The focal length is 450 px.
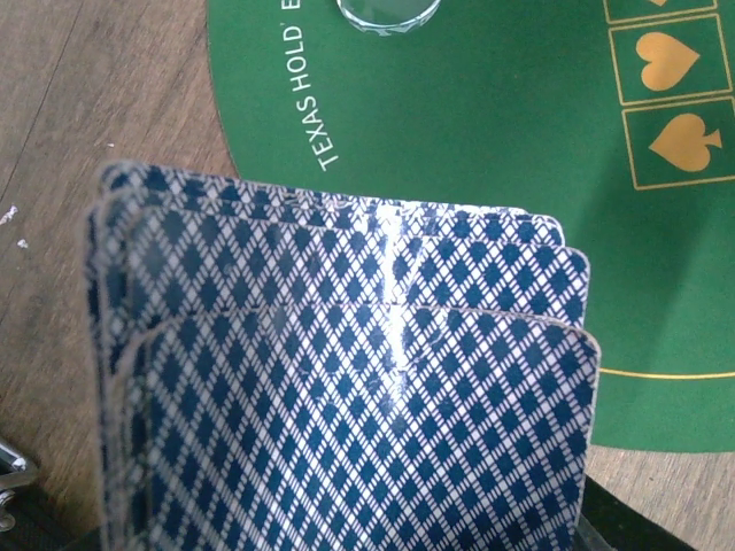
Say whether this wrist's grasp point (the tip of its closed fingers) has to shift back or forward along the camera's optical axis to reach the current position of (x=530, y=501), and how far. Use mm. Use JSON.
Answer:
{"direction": "back", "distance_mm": 36}

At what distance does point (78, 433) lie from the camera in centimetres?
24.1

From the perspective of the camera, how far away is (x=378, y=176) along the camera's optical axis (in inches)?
9.39

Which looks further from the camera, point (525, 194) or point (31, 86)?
point (31, 86)

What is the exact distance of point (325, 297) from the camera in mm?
59

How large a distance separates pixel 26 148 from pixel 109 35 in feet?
0.269

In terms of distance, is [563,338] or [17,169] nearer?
[563,338]

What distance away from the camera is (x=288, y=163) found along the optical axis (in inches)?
9.57

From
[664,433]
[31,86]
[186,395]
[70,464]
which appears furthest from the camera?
[31,86]

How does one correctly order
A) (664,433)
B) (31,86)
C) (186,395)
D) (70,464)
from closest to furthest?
(186,395)
(664,433)
(70,464)
(31,86)

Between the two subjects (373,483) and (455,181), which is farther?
(455,181)

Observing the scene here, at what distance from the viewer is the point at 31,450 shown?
0.242m

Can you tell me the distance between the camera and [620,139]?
23.0 cm

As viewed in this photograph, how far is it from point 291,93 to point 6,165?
0.173 metres

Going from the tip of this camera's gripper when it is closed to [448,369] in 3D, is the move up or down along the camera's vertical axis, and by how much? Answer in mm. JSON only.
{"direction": "up", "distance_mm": 23}

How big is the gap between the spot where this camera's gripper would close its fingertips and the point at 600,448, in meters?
0.175

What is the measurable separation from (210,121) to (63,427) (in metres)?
0.186

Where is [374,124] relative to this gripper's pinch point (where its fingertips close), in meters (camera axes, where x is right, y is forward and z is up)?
(0.001, 0.146, 0.118)

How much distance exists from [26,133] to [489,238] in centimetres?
30.4

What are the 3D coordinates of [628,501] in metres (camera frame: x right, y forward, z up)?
(0.125, 0.217, -0.108)

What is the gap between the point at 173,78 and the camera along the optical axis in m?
0.255

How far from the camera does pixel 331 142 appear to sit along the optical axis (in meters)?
0.242

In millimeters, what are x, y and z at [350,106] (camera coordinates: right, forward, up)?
(-12, 243, 94)

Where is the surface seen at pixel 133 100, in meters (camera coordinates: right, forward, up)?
(-0.137, 0.256, 0.103)

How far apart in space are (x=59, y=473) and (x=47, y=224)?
0.138 meters

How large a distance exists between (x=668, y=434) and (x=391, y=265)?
0.735 feet

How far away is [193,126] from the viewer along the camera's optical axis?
252 mm
